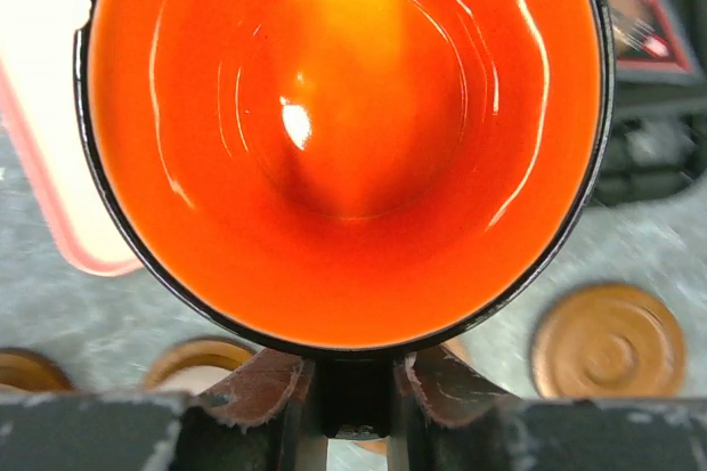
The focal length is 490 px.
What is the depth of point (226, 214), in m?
0.110
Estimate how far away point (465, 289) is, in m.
0.097
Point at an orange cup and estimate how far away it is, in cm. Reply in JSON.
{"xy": [346, 118], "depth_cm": 13.4}
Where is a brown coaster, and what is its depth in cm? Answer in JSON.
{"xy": [608, 348], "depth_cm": 35.4}
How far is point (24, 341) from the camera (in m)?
0.367
